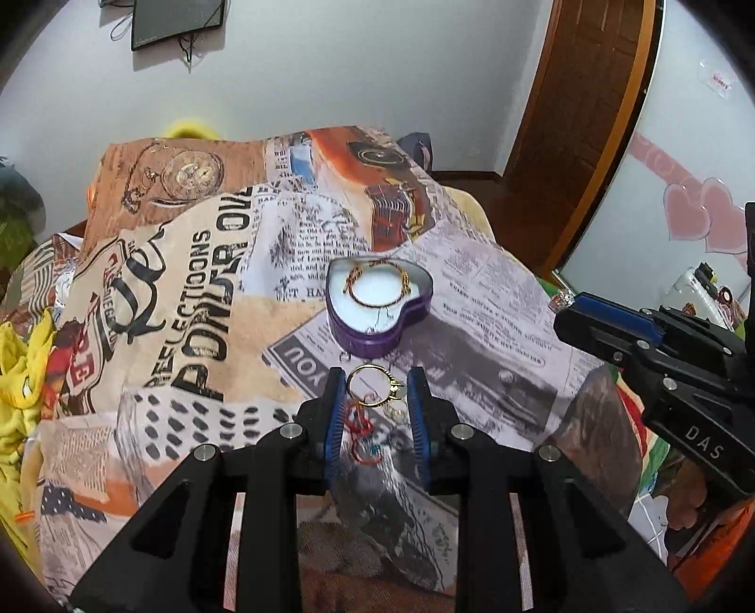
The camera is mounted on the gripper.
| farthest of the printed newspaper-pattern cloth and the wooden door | The wooden door |
